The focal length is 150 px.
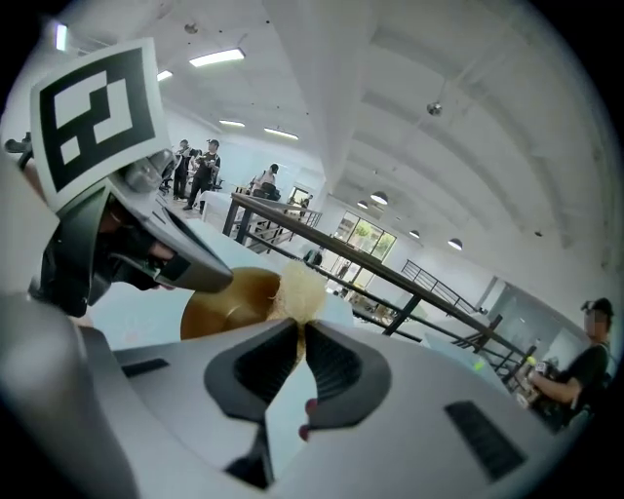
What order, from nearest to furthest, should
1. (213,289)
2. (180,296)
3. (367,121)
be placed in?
(213,289) → (180,296) → (367,121)

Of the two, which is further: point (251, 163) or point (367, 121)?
point (251, 163)

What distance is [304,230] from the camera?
36.59 inches

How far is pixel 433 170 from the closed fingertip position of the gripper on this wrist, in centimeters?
474.8

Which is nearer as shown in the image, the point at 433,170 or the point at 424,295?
the point at 424,295

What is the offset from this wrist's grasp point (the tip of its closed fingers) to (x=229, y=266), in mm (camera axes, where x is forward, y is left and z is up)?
(528, 338, -31)

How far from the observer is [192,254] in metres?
0.090

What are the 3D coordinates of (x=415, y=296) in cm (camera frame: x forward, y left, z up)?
(87.7, -79.4, -34.7)

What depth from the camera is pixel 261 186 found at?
2.646m

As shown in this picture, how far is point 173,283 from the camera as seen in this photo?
0.084 meters

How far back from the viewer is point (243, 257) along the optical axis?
761mm

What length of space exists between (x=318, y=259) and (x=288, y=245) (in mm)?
4273

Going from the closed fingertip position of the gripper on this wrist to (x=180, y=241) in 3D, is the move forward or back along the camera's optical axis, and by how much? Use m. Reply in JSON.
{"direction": "back", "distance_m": 0.023}

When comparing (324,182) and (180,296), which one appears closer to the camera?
(180,296)

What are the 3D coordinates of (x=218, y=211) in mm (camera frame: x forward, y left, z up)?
(1867, 1197, 509)

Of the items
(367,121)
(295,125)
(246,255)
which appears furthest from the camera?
(295,125)

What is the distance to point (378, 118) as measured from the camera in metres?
2.301

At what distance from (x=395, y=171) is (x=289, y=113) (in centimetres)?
359.4

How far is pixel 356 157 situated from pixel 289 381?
216.83 inches

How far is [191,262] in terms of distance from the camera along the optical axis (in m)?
0.091

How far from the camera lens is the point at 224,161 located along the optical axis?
465.0 cm

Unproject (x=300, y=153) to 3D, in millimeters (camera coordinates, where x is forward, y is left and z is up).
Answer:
(4407, 121, 3156)

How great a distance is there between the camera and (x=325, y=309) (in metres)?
0.662

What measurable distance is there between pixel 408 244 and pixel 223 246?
7.334 m

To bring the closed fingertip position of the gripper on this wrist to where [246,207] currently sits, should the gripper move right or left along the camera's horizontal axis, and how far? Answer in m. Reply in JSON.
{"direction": "left", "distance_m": 0.401}

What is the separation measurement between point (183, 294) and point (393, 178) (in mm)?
5834

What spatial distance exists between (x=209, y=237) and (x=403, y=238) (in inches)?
285.04
